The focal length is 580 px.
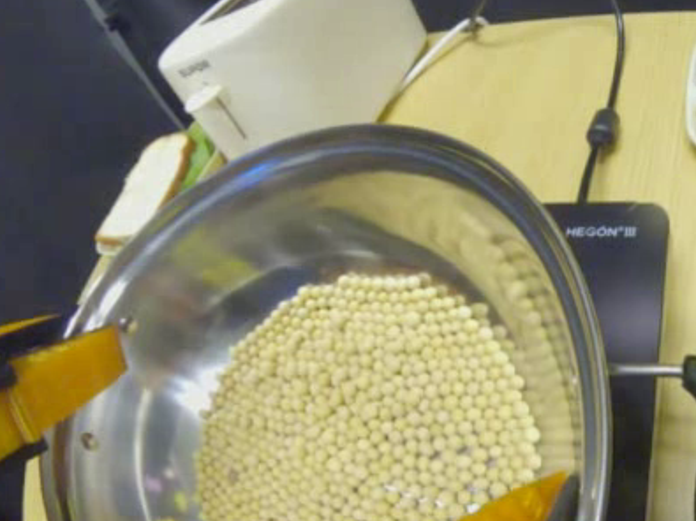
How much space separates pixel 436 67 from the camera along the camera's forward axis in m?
0.507

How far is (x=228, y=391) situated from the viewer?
0.936 feet

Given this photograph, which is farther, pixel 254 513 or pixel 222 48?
pixel 222 48

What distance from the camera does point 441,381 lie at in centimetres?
22.1

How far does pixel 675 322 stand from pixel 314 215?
0.619ft

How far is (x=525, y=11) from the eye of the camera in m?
0.559

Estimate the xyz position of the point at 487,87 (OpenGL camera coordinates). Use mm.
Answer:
(106, 164, -444)

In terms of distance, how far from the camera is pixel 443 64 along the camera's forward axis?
505 millimetres

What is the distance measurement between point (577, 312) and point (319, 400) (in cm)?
14.8

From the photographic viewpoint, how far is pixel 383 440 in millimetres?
221

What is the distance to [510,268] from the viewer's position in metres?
0.187

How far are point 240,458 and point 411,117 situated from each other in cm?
33.0

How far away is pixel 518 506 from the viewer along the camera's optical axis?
0.120 meters

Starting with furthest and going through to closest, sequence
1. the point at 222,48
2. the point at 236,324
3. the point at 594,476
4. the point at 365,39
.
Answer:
1. the point at 365,39
2. the point at 222,48
3. the point at 236,324
4. the point at 594,476

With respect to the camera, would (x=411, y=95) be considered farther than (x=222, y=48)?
Yes

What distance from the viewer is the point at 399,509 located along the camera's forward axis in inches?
7.89

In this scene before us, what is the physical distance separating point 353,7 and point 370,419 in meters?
0.355

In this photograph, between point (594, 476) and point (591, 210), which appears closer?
point (594, 476)

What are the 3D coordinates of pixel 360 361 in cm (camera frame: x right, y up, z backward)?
(0.4, -4.9, -24.7)

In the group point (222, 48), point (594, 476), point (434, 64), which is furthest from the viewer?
point (434, 64)

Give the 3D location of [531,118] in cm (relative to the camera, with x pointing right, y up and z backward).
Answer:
(12.9, 12.0, -39.0)

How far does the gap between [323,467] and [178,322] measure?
0.119 m
